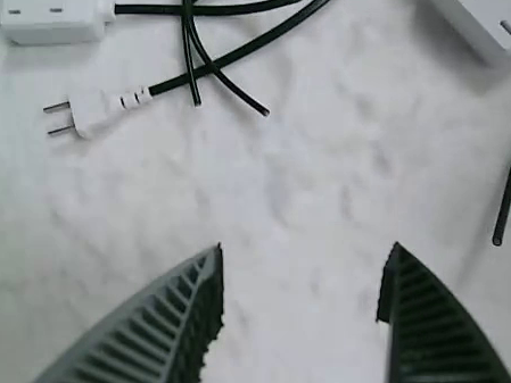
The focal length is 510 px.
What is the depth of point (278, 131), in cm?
23.9
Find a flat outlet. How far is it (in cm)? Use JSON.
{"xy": [49, 15], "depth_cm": 25.2}
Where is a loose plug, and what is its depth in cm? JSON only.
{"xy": [83, 113], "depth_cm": 24.8}
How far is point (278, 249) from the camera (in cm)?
22.8
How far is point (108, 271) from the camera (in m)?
0.24
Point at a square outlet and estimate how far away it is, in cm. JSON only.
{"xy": [488, 1], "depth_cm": 21.0}
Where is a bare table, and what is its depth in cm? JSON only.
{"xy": [345, 180], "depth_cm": 22.8}
